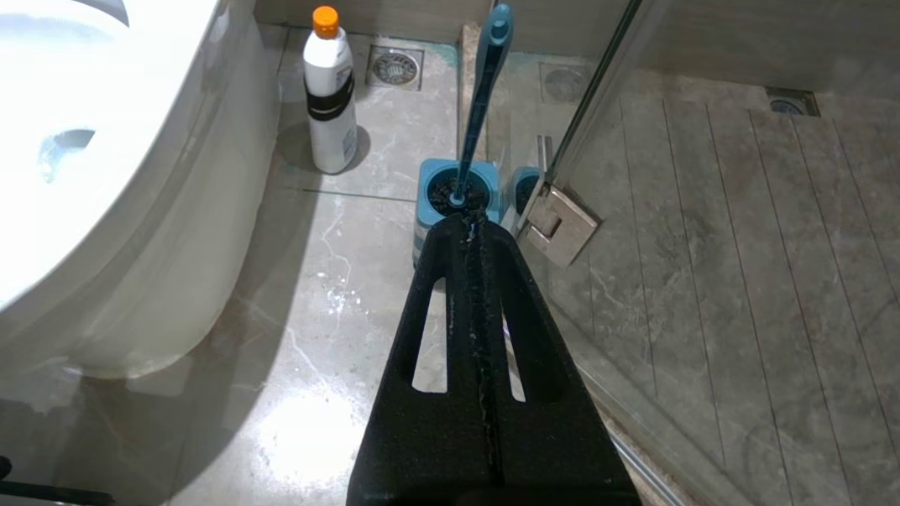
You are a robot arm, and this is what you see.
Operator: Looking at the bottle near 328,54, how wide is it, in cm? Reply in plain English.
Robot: Measured across, the bottle near 328,54 comes to 6.6 centimetres.
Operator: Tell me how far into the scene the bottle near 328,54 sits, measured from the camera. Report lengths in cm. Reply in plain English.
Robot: Relative to the camera, the bottle near 328,54 sits at a depth of 68.9 centimetres.
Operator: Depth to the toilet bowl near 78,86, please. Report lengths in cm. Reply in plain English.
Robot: In this image, the depth of the toilet bowl near 78,86 is roughly 59.2 centimetres.
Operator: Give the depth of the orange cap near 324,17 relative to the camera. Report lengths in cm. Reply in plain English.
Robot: From where the picture was taken, the orange cap near 324,17 is about 66.9 centimetres away.
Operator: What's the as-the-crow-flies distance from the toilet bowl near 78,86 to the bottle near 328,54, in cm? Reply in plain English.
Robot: The toilet bowl near 78,86 and the bottle near 328,54 sit about 28.8 centimetres from each other.
